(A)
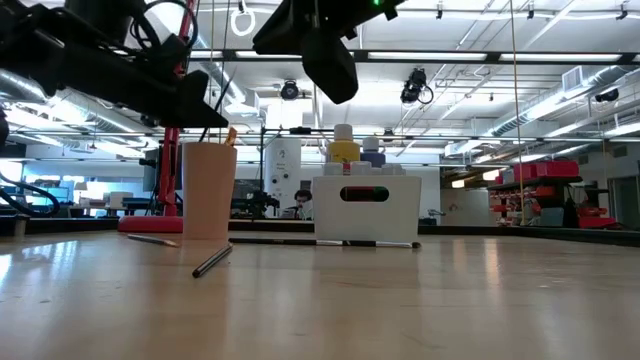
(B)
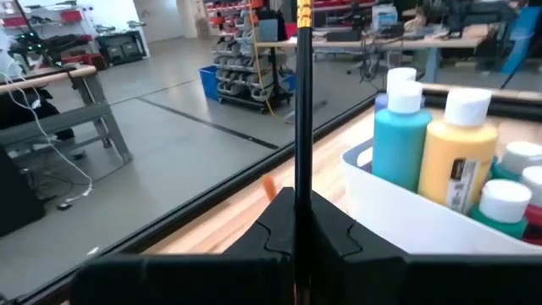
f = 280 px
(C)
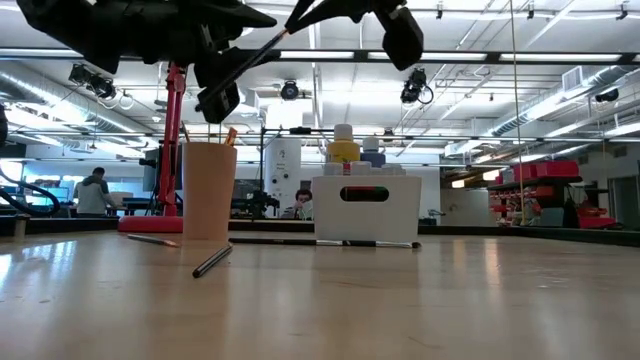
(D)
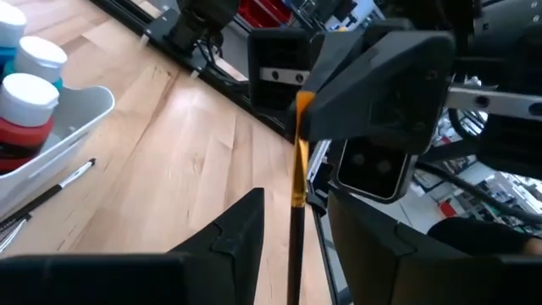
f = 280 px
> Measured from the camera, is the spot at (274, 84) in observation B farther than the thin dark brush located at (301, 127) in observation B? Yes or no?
Yes.
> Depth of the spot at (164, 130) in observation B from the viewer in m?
3.03 meters.
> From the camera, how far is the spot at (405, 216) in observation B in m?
0.26 meters.
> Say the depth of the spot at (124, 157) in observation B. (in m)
2.48 meters.
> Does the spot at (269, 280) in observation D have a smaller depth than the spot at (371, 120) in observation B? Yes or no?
Yes.
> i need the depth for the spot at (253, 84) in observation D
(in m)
0.20 meters.
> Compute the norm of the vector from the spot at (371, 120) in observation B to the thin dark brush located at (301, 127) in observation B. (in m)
0.54 meters.
